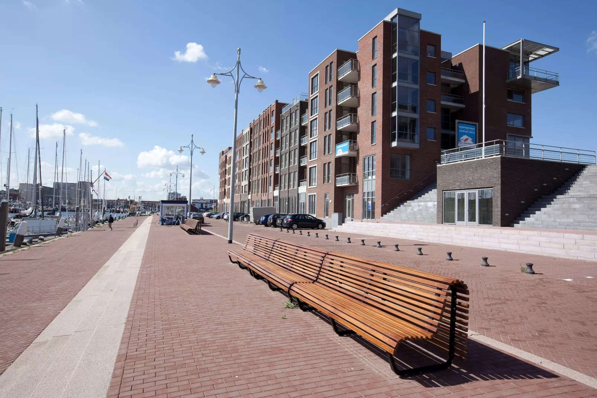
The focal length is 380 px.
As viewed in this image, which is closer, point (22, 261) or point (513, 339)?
point (513, 339)

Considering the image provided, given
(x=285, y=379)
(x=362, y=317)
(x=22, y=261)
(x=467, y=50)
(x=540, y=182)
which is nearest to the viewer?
(x=285, y=379)

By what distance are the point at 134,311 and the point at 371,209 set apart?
102 feet

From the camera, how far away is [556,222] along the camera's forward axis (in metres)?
19.7

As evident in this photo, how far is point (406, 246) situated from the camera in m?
19.0

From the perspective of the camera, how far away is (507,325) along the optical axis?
5.79m

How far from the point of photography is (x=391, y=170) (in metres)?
34.9

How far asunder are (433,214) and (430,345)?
83.6 feet

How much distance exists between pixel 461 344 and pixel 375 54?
36047mm

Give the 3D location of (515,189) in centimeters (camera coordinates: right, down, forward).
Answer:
(1267, -58, 2225)

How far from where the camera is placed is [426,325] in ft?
13.1

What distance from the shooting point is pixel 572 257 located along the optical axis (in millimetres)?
13953

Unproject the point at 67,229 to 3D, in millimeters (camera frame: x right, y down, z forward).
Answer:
(-22392, 2932, 36781)

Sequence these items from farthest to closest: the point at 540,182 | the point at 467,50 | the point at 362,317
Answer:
the point at 467,50
the point at 540,182
the point at 362,317

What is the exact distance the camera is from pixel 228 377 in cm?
383

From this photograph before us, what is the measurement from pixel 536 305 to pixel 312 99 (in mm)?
44260

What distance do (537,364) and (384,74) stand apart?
3372 cm

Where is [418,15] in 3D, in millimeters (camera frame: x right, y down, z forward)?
(11275, -17219, 35750)

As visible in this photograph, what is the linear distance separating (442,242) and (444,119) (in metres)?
23.4

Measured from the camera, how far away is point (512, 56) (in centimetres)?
3975

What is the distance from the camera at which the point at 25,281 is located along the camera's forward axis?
28.5 ft

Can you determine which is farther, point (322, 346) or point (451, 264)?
point (451, 264)
